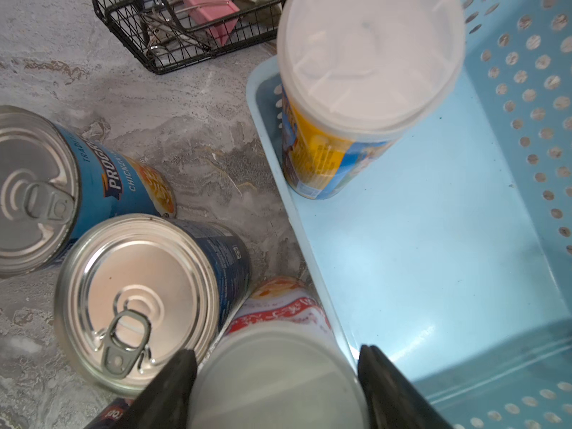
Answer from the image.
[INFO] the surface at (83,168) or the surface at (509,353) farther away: surface at (509,353)
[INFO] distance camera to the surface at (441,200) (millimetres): 224
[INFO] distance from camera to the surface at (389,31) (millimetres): 82
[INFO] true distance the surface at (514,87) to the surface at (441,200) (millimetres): 95
